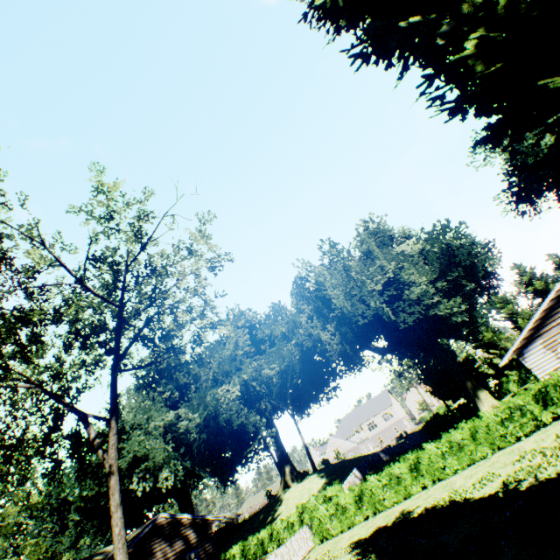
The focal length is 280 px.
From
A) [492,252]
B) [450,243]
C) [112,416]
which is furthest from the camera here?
[492,252]

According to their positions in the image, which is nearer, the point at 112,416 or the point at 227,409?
the point at 112,416

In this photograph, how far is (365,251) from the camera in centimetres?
3628

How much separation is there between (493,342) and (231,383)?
128ft

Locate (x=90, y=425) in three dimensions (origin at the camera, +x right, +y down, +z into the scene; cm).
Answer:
(-1064, 818, 1573)

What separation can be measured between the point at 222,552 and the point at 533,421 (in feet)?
112

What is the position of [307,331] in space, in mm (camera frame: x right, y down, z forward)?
(3062, 5687, 31109)

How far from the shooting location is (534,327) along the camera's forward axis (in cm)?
1984

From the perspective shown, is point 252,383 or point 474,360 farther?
point 474,360

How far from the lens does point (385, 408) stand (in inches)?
2901

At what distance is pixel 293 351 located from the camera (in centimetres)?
3981

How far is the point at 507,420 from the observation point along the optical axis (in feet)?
53.8

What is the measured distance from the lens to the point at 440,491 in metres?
15.6

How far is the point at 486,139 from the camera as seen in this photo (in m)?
6.23

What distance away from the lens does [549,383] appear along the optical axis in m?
16.1

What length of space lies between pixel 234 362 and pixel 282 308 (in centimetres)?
1778

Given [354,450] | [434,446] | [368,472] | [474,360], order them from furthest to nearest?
[354,450] → [474,360] → [368,472] → [434,446]

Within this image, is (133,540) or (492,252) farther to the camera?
(492,252)

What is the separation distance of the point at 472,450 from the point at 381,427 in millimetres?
64679

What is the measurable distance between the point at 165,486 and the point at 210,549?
739 centimetres

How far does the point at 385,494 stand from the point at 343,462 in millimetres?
28175

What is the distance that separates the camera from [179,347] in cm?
1819

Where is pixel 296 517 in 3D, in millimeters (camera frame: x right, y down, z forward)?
(1589, 23319, 27484)
